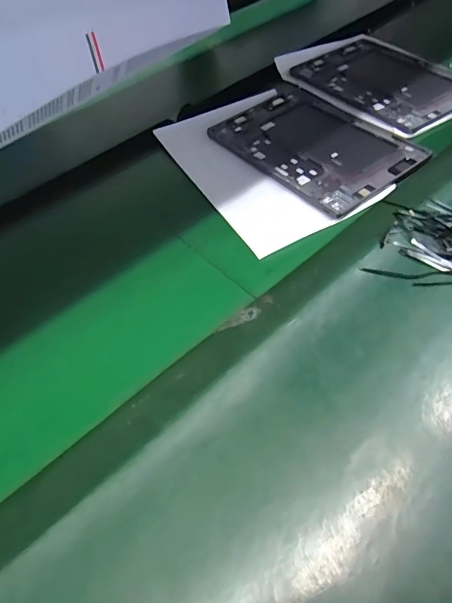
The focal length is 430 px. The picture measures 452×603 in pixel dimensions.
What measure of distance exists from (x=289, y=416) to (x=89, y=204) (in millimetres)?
368

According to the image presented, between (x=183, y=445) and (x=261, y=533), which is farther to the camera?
(x=183, y=445)

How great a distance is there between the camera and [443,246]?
16.22 inches

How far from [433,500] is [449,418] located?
0.204 feet

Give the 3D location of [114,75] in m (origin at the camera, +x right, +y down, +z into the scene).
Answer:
(-0.129, -0.263, 0.494)

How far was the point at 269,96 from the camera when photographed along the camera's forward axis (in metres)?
0.63

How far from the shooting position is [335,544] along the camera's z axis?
0.28m

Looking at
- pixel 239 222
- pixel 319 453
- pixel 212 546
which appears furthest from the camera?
pixel 239 222

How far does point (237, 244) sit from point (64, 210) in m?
0.23

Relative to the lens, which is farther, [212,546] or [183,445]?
[183,445]

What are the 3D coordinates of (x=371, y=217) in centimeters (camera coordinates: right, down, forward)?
(15.3, -8.8, 44.4)

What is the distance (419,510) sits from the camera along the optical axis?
28.7 centimetres

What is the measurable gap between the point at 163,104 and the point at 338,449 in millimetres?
900

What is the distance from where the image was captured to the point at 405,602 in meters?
0.26

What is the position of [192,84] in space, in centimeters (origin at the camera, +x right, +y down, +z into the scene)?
(-7.6, -49.9, 97.1)

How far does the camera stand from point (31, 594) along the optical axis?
27.8cm

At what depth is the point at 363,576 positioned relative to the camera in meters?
0.27

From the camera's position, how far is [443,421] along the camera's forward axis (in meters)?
0.32

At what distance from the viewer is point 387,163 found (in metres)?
0.51

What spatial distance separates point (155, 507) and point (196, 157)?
1.383ft

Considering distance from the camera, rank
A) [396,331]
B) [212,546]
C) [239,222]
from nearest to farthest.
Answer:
1. [212,546]
2. [396,331]
3. [239,222]

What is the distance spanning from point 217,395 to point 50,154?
85.6cm

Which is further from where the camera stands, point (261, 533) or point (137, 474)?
point (137, 474)
